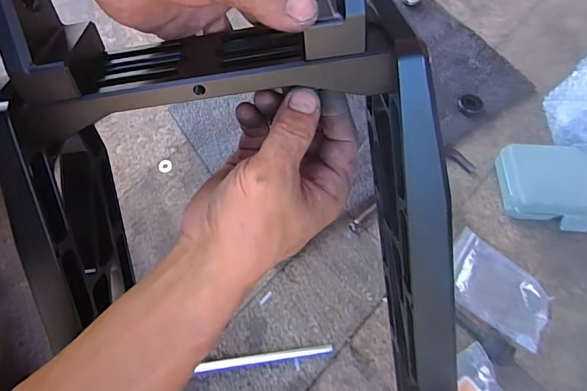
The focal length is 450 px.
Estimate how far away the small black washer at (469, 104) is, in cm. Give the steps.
Edges: (458, 104), (483, 104)
True span ≈ 3.4 cm
Span in the image = 483 - 458 = 25 px
Depth = focal length · true span / span in the image = 450 · 3.4 / 25 = 61.2 cm
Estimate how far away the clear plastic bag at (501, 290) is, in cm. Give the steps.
Edges: (453, 249), (548, 321)
True span ≈ 13.1 cm
Span in the image = √((548 - 453)² + (321 - 249)²) = 119 px
Depth = focal length · true span / span in the image = 450 · 13.1 / 119 = 49.5 cm
